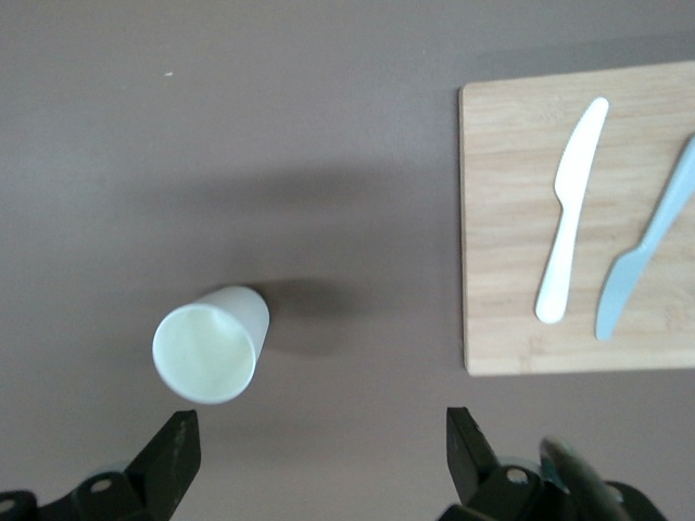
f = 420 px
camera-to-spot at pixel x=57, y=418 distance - 42cm
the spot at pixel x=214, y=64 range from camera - 33cm
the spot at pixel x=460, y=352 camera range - 37cm
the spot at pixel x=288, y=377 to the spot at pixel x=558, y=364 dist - 24cm
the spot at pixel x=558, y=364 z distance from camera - 36cm
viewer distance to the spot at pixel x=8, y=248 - 38cm
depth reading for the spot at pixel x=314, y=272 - 36cm
